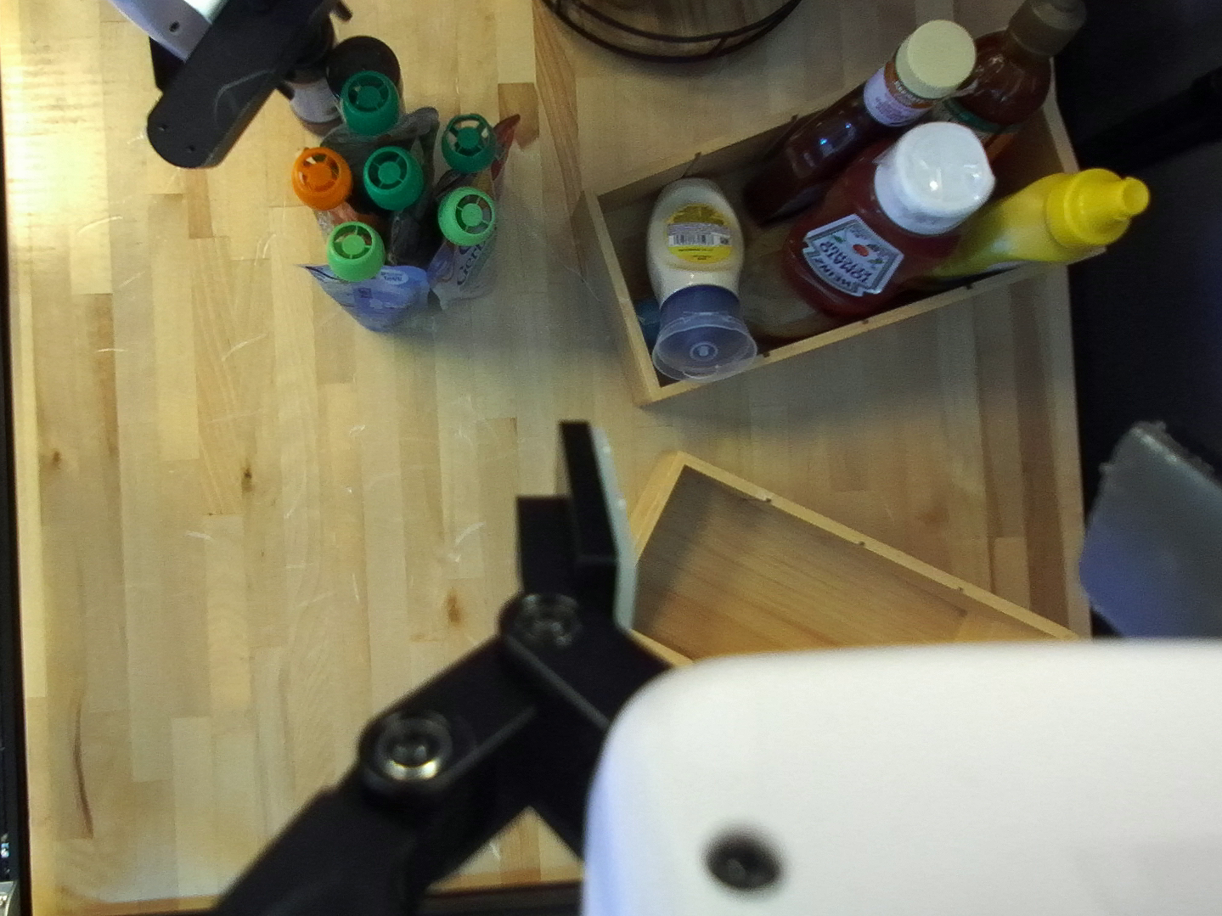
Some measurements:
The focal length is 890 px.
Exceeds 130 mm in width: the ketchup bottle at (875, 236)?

Nope.

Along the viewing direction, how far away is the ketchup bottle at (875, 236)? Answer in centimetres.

Seen from the camera, the ketchup bottle at (875, 236) lies at a depth of 49 cm.

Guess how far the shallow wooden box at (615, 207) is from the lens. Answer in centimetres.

The distance from the camera to the shallow wooden box at (615, 207) is 61 cm.

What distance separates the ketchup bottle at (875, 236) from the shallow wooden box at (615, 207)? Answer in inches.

The 3D distance between the ketchup bottle at (875, 236) and the shallow wooden box at (615, 207) comes to 7 in.

